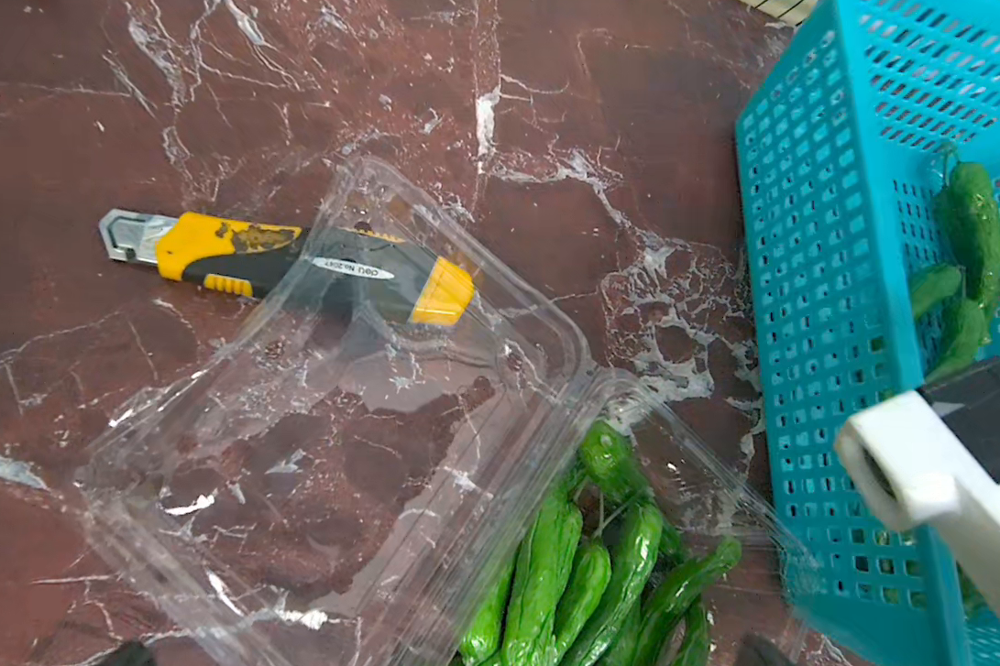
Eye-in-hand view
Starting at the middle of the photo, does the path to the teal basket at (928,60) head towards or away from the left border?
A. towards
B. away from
B.
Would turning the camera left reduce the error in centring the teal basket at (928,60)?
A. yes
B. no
B.
